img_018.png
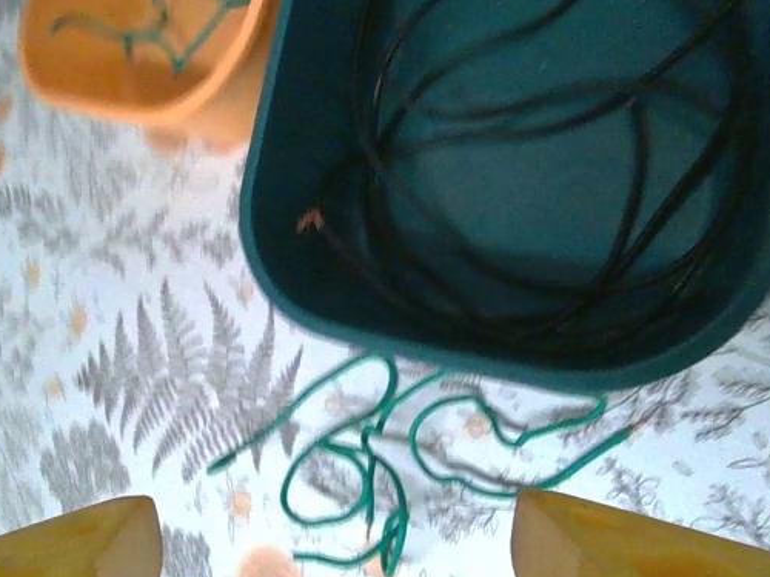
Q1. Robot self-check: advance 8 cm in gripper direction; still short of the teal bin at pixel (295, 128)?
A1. yes

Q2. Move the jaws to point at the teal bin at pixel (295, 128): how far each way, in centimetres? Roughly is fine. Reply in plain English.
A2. Roughly 1 cm to the left and 3 cm up.

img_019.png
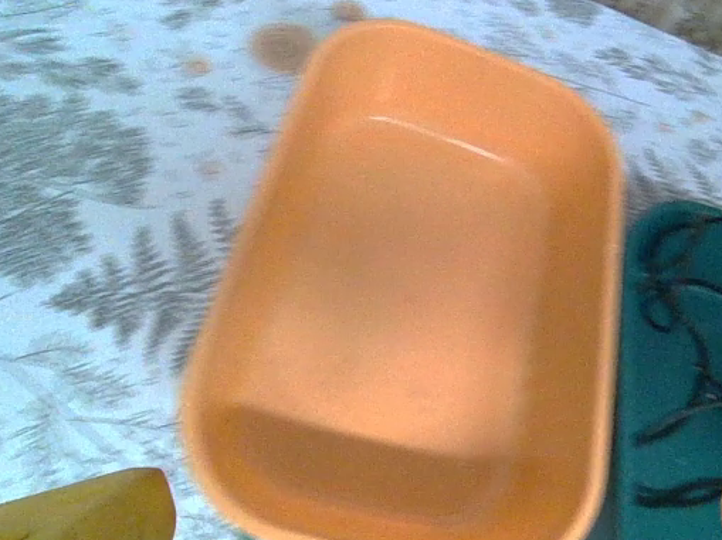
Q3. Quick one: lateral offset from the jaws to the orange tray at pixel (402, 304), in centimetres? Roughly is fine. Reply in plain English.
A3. Just about 2 cm to the left.

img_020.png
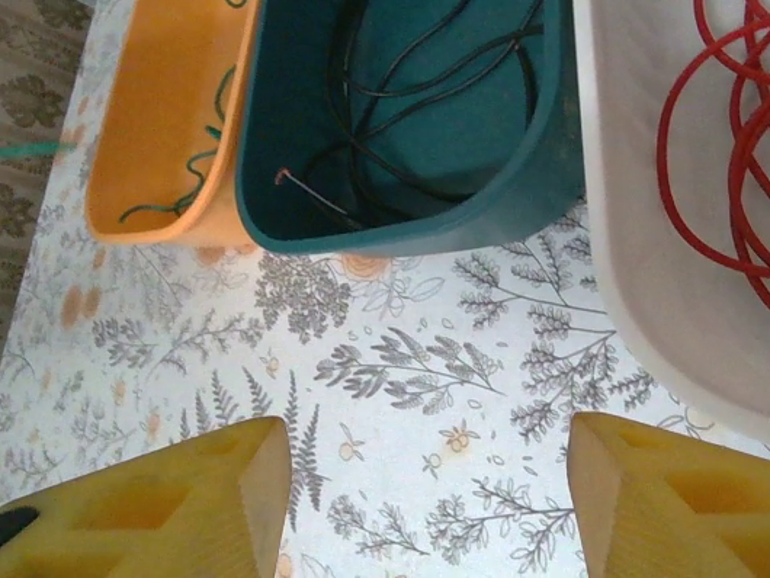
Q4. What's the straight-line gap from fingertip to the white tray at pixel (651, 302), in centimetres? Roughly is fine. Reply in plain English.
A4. Looks like 9 cm.

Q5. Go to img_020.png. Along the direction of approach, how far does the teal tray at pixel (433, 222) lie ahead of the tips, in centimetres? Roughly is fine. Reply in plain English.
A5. About 10 cm.

